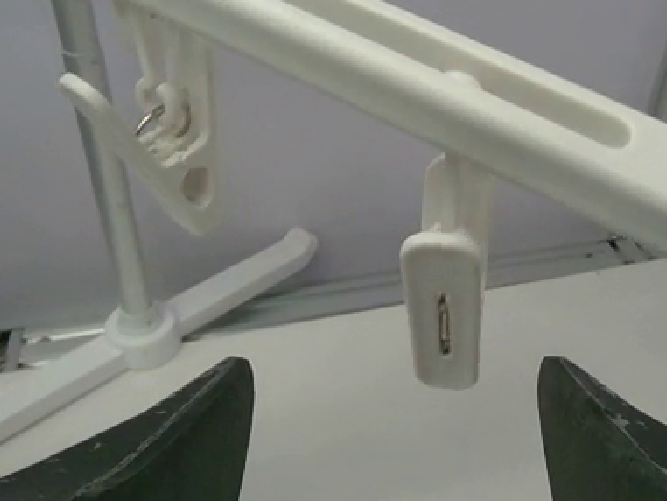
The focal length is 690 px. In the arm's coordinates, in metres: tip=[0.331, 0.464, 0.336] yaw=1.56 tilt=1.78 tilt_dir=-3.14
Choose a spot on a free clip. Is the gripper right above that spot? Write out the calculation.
Free clip: pixel (447, 310)
Spot straight below the gripper: (395, 377)
Offset right in the image ≈ 0.008 m
Offset up in the image ≈ -0.004 m
Image right, in the arm's axes = (cos(yaw), sin(yaw)) = (cos(1.56), sin(1.56)) = (0.011, 1.000)
Image up, in the arm's axes = (-sin(yaw), cos(yaw)) = (-1.000, 0.011)
Move = offset right × image right + offset up × image up = 0.008 × (0.011, 1.000) + (-0.004) × (-1.000, 0.011) = (0.004, 0.008) m
Goal = tip + move = (0.331, 0.464) + (0.004, 0.008) = (0.335, 0.472) m
Distance to move = √(0.004² + 0.008²) = 0.009 m
Lined up (within 0.02 m)? 0.009 < 0.02, so yes
